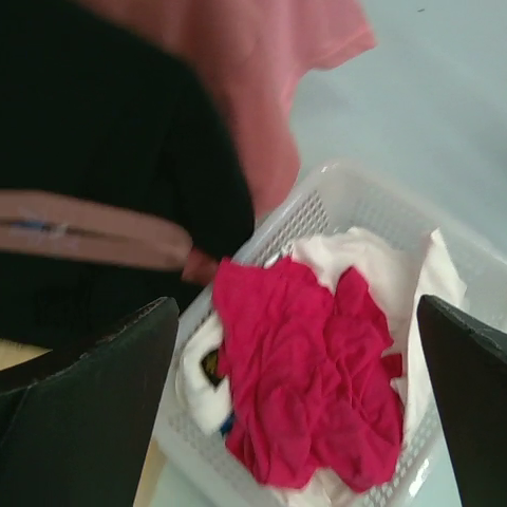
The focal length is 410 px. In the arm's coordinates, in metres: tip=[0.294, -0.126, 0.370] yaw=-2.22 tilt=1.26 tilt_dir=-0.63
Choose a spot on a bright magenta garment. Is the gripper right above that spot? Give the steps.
Bright magenta garment: pixel (315, 401)
Where the gripper would land: (318, 379)
Gap right in the picture ≈ -0.003 m
Gap up in the picture ≈ -0.022 m
Picture right, in the arm's axes = (cos(yaw), sin(yaw)) = (cos(-2.22), sin(-2.22)) = (-0.605, -0.797)
Picture up, in the arm's axes = (-sin(yaw), cos(yaw)) = (0.797, -0.605)
Move = gap right × picture right + gap up × picture up = -0.003 × (-0.605, -0.797) + (-0.022) × (0.797, -0.605) = (-0.016, 0.016) m
Target = tip + move = (0.294, -0.126) + (-0.016, 0.016) = (0.278, -0.110) m
Distance to move = √((-0.016)² + 0.016²) = 0.023 m
Lined up (within 0.02 m)? 0.023 ≥ 0.02, so no
